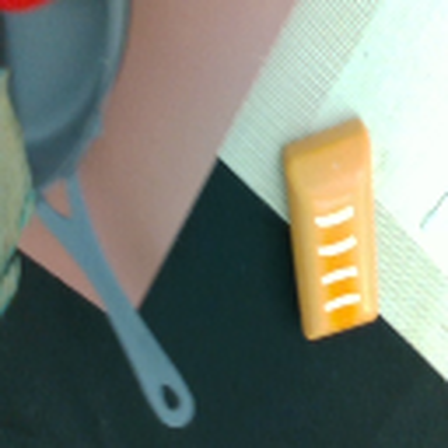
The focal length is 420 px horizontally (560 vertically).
The width across the bread loaf works out to 46 mm.
Looking at the dark table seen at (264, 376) and the placemat, the camera sits closer to the placemat.
The bread loaf sits 250 mm from the camera.
The straight-line distance between the placemat seen at (376, 89) and the dark table is 167 mm.
